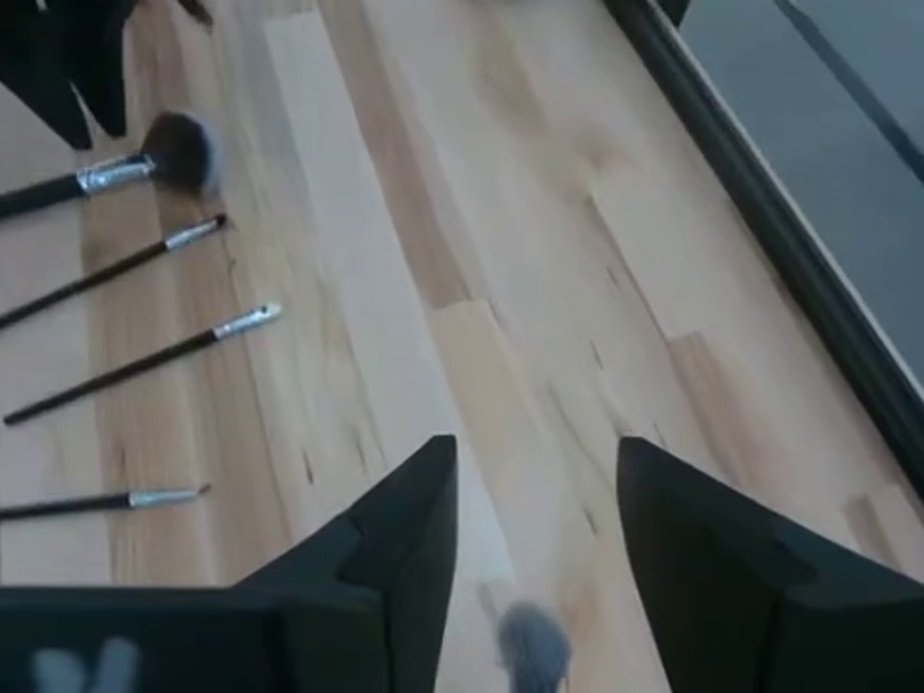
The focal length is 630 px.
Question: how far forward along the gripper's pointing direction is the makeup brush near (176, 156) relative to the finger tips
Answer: Estimated 11.6 inches.

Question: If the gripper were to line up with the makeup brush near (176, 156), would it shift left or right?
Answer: Left!

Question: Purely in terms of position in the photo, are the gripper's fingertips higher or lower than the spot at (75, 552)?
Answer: In the photo, the gripper's fingertips appear higher than the spot at (75, 552).

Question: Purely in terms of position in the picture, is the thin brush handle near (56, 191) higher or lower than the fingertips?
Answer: The thin brush handle near (56, 191) is higher in the picture.

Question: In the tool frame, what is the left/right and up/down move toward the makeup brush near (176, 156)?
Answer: It's 7.6 inches to the left and 1.3 inches up in the gripper's frame.

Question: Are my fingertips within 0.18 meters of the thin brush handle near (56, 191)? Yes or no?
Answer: no

